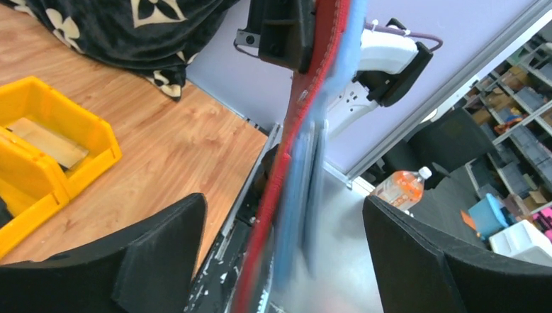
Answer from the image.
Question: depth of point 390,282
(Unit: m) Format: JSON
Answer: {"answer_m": 0.10}

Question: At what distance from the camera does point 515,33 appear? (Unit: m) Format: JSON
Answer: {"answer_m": 0.67}

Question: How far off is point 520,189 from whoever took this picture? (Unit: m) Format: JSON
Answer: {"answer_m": 3.89}

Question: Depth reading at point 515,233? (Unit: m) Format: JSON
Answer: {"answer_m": 3.08}

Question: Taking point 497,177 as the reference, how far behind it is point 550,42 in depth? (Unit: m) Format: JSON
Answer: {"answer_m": 0.66}

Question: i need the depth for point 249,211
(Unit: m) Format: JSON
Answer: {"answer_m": 0.67}

